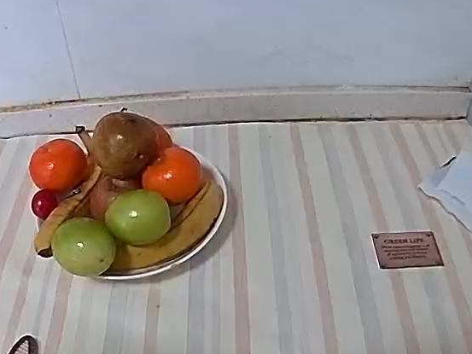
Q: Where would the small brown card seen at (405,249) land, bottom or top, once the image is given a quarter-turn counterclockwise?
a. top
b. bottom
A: a
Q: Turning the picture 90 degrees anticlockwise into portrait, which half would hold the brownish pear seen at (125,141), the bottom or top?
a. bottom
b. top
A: a
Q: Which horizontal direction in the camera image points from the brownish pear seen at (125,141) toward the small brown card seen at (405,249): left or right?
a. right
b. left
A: a
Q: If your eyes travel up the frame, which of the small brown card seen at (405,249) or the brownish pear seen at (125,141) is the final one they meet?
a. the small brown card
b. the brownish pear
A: b
